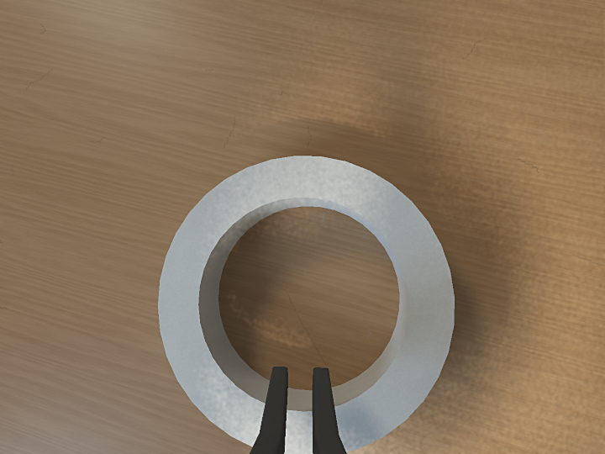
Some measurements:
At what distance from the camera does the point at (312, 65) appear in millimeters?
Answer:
about 179 millimetres
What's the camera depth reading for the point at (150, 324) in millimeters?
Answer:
about 177 millimetres
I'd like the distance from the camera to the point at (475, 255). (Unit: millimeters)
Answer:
about 165 millimetres
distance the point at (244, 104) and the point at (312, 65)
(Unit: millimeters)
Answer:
about 34 millimetres
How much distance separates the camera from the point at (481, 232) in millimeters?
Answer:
about 166 millimetres
